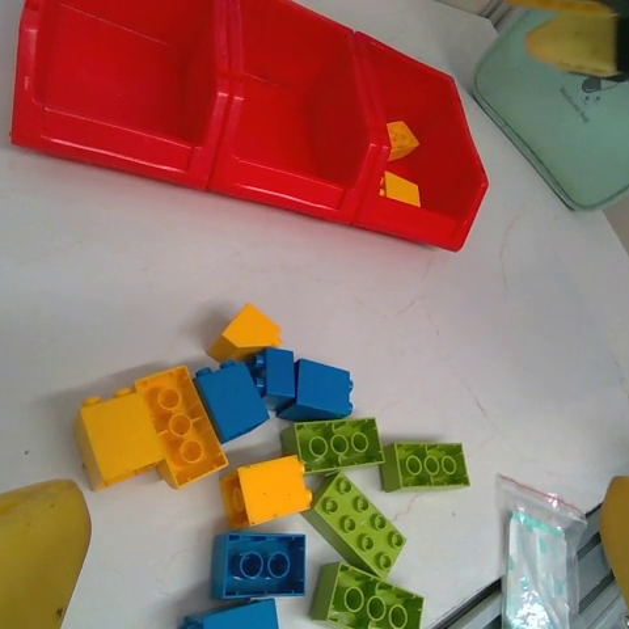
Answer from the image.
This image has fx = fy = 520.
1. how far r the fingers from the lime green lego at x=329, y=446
242 mm
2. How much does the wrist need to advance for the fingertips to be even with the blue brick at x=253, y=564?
123 mm
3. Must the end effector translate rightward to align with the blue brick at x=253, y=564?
no
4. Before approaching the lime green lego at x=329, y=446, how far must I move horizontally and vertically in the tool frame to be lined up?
left: 6 mm, then down: 148 mm
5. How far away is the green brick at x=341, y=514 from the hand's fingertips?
239 mm
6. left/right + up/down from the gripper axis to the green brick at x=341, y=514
right: 1 mm, then down: 176 mm
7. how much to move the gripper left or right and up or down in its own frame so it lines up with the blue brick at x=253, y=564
left: 47 mm, then down: 172 mm
